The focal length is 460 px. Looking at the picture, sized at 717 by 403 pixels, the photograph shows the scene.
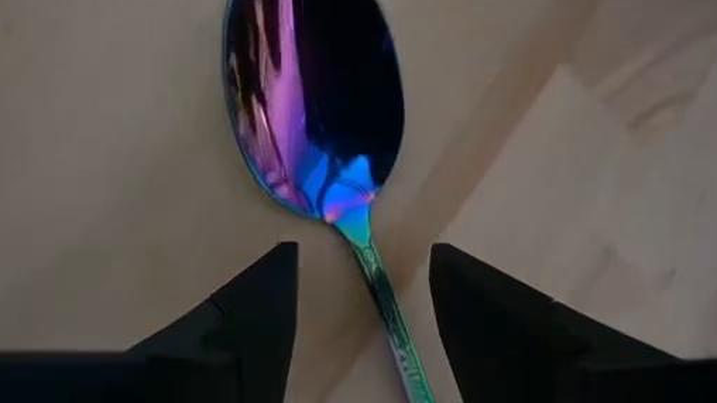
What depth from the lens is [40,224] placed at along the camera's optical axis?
103 mm

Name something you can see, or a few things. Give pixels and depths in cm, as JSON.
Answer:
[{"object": "iridescent purple-blue spoon", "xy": [314, 69], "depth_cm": 11.1}]

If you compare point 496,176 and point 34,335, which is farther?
point 496,176

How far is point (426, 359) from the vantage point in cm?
13.7

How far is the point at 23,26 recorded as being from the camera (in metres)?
0.101

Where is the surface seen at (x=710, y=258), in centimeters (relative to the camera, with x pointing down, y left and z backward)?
(2.1, -12.9, -17.6)

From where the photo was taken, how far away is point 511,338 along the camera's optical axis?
0.072 meters

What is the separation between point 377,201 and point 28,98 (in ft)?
0.301

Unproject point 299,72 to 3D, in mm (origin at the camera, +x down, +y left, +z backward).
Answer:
(-31, 14, -109)

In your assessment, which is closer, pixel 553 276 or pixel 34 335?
pixel 34 335

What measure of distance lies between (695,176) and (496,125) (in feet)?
0.281

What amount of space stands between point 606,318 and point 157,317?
142 mm

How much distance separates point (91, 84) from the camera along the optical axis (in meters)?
0.106

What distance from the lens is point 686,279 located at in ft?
0.563

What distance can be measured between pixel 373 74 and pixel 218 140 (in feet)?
0.144

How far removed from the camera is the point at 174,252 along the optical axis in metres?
0.113

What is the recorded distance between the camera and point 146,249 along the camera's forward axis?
0.365 ft
